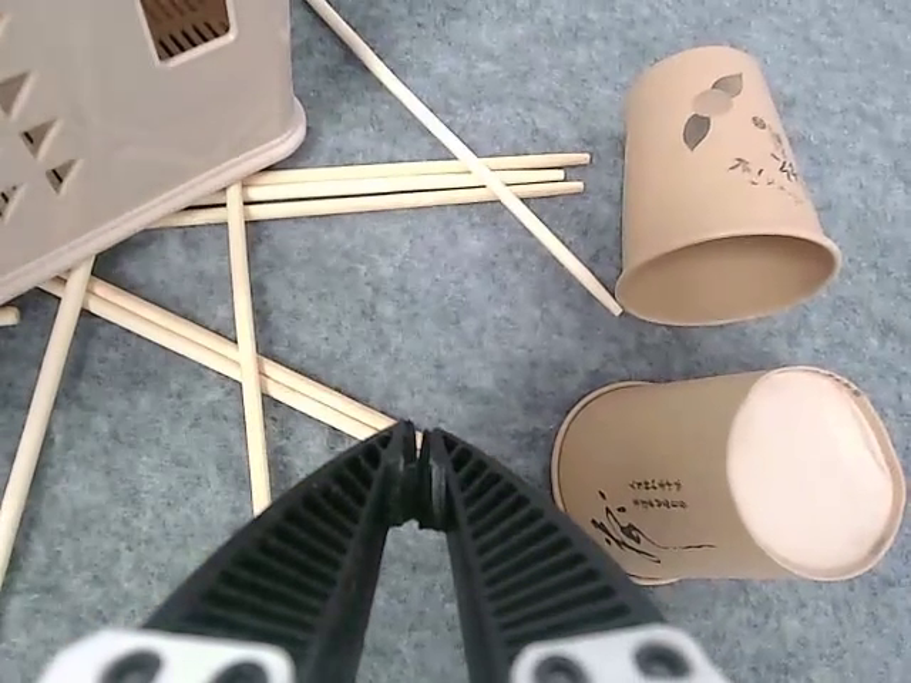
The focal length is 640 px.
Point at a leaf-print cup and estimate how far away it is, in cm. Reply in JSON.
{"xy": [701, 221], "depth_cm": 20.4}
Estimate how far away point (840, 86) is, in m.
0.317
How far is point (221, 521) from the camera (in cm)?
20.7
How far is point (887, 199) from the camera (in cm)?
30.4
